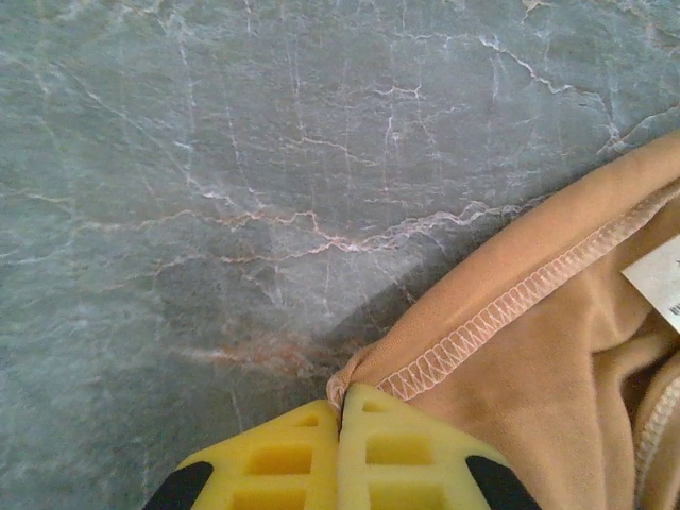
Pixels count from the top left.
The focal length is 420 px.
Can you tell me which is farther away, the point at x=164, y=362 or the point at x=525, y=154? point at x=525, y=154
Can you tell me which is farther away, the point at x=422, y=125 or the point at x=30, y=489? point at x=422, y=125
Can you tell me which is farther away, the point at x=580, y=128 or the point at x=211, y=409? point at x=580, y=128
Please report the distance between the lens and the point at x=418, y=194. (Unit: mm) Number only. 116
